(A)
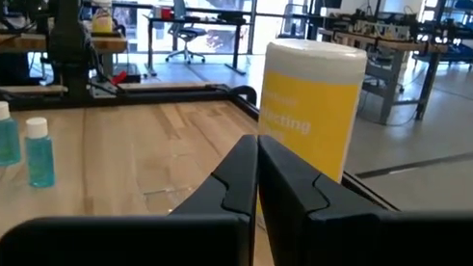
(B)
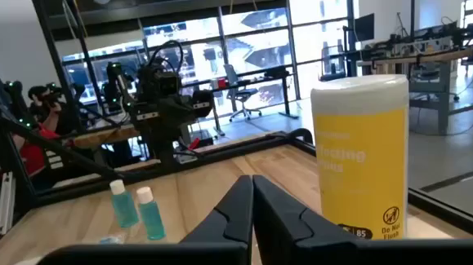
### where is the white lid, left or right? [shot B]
Left.

